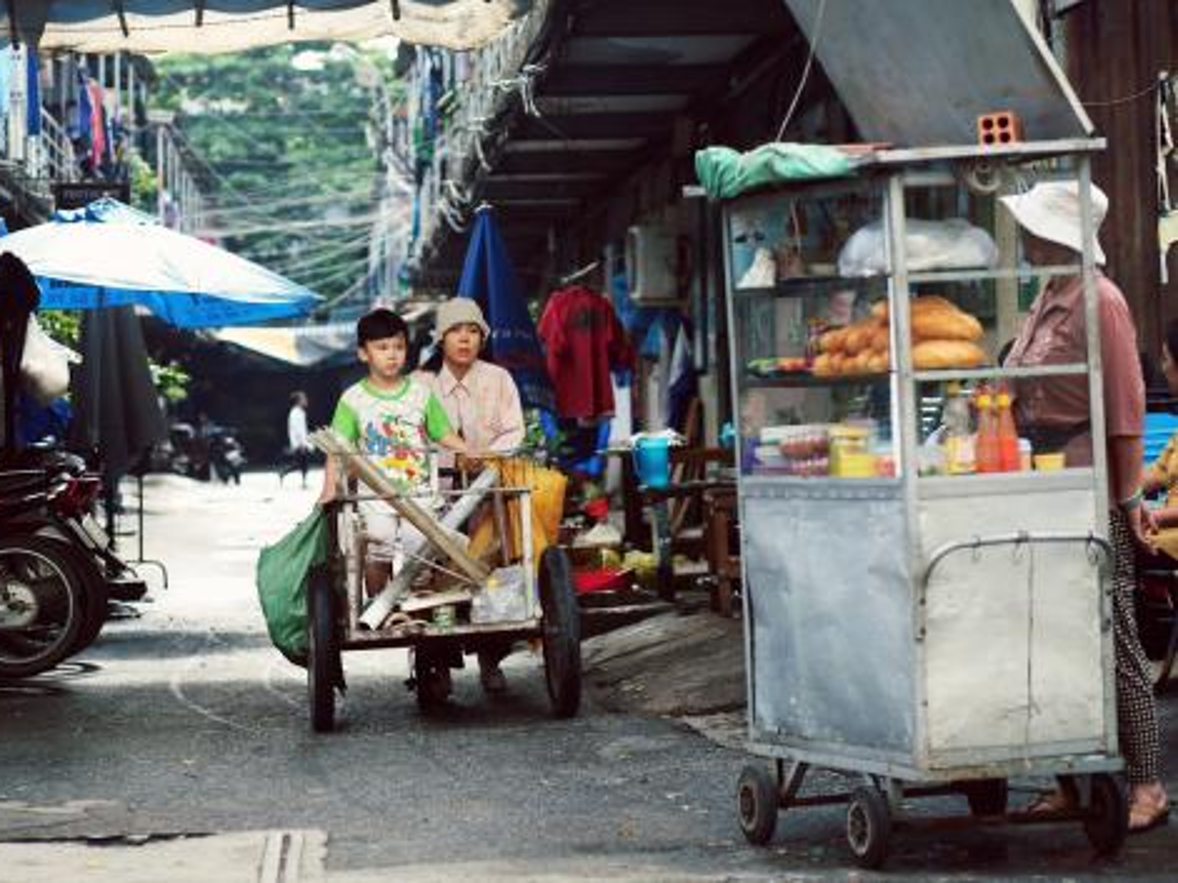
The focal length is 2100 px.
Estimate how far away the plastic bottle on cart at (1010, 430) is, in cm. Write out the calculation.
Edges: (1005, 388), (1011, 472)
Real size ≈ 24.0 cm
Size in pixels = √((1011 - 1005)² + (472 - 388)²) = 84 px
Distance = focal length · real size / size in pixels = 2100 · 24.0 / 84 = 600.0 cm
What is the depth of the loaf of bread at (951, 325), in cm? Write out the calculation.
Edges: (910, 324), (982, 326)
Real size ≈ 20.5 cm
Size in pixels = √((982 - 910)² + (326 - 324)²) = 72 px
Distance = focal length · real size / size in pixels = 2100 · 20.5 / 72 = 597.9 cm
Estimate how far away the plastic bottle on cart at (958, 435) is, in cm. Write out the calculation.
Edges: (959, 385), (957, 474)
Real size ≈ 25.2 cm
Size in pixels = √((959 - 957)² + (474 - 385)²) = 89 px
Distance = focal length · real size / size in pixels = 2100 · 25.2 / 89 = 594.6 cm
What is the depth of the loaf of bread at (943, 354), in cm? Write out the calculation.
Edges: (911, 355), (985, 353)
Real size ≈ 21.0 cm
Size in pixels = √((985 - 911)² + (355 - 353)²) = 74 px
Distance = focal length · real size / size in pixels = 2100 · 21.0 / 74 = 595.9 cm
